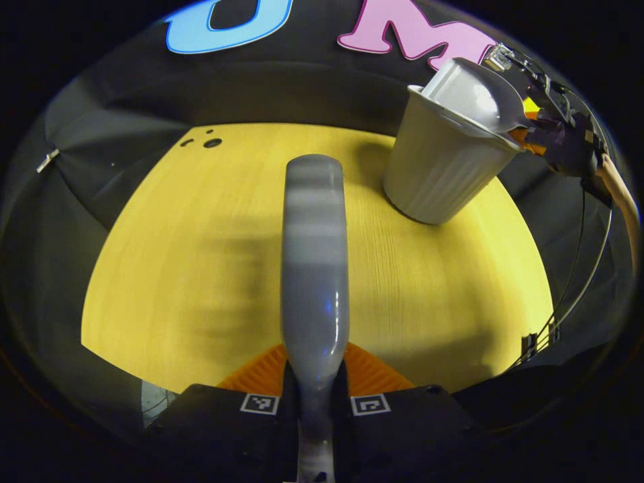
Operator: Which of the grey small broom at pixel (314, 255) and pixel (202, 300) is the camera farther from?
Robot: Pixel (202, 300)
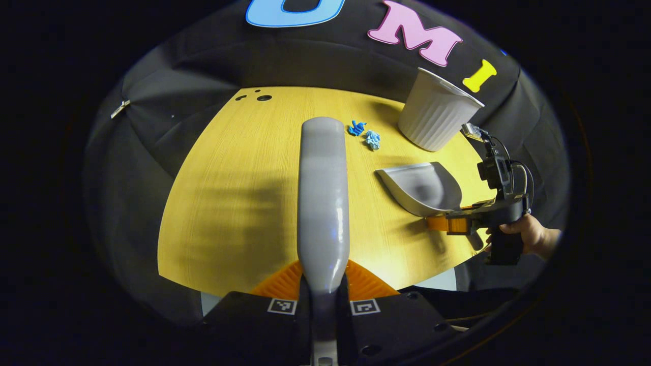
Operator: Which of the grey small broom at pixel (323, 203) and the yellow desktop at pixel (239, 192) is the camera farther from?
Robot: The yellow desktop
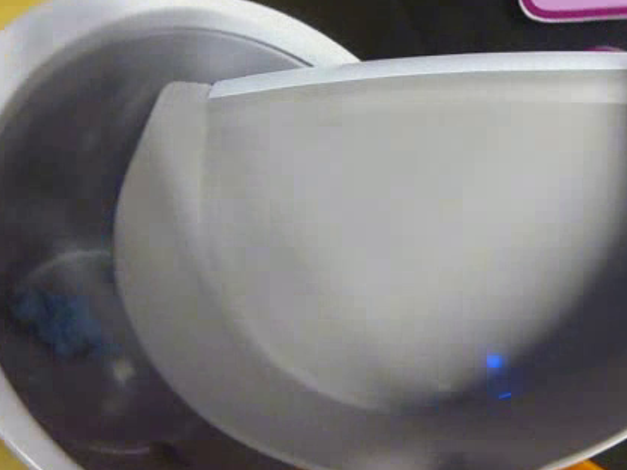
Operator: Which of pixel (205, 184) and pixel (320, 347) is the camera farther from?
Robot: Pixel (205, 184)
